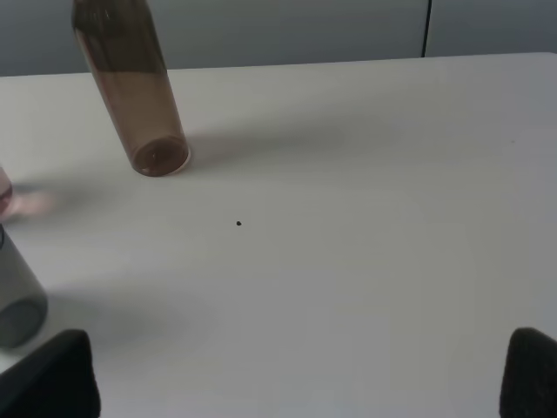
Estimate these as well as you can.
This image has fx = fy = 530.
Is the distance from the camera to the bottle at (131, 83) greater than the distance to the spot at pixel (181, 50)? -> No
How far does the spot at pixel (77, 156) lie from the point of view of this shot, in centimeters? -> 57.9 cm from the camera.
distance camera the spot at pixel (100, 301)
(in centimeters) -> 44.4 cm, roughly.
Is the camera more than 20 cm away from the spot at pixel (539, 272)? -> Yes
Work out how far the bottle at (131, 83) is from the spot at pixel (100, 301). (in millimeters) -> My estimate is 191 mm.
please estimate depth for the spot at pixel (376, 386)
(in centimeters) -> It's roughly 38.2 cm from the lens.
